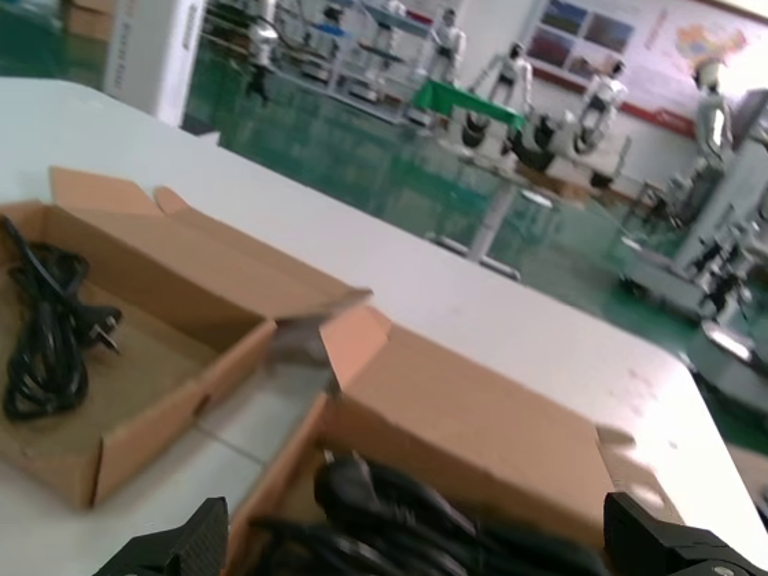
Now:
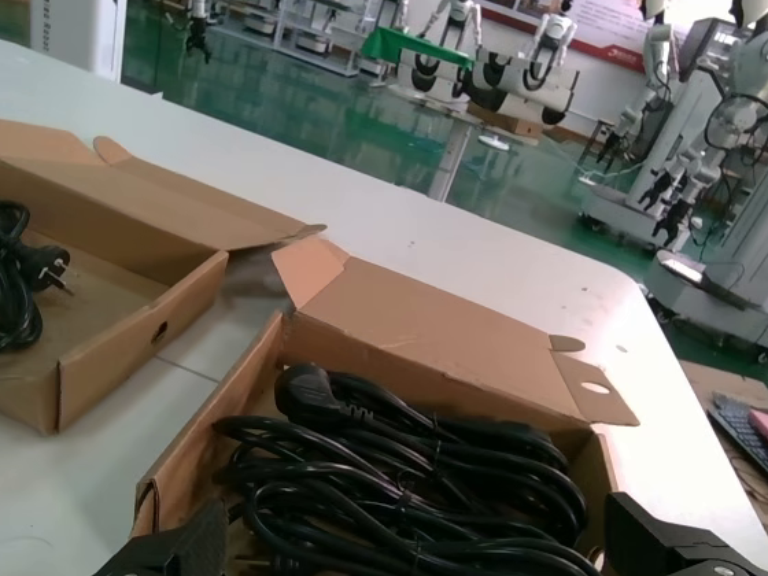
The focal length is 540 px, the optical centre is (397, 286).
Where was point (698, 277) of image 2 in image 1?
[747, 354]
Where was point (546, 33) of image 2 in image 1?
[596, 95]
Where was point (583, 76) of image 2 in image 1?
[633, 141]
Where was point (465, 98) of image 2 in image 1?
[513, 156]
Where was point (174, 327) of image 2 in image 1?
[216, 397]
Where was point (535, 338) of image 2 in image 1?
[582, 429]
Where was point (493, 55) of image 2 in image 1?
[544, 119]
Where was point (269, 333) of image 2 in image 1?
[311, 416]
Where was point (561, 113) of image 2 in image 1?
[610, 178]
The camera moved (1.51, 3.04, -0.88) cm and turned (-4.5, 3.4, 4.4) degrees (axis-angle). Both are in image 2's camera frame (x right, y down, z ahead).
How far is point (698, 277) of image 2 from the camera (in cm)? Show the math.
In image 1: (747, 354)
Lens distortion: small
With the camera's turn undone = (747, 354) rotated by (4.5, -3.4, -4.4) degrees = (704, 285)
Shift in y = 285 − 277 = 8 px, too small to triangulate
Depth ≈ 188.5 cm
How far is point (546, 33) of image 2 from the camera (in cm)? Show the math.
In image 1: (596, 95)
Lens distortion: small
With the camera's turn undone = (596, 95) rotated by (4.5, -3.4, -4.4) degrees = (549, 36)
Shift in x = 549 − 546 = 3 px, too small to triangulate
Depth ≈ 396.1 cm
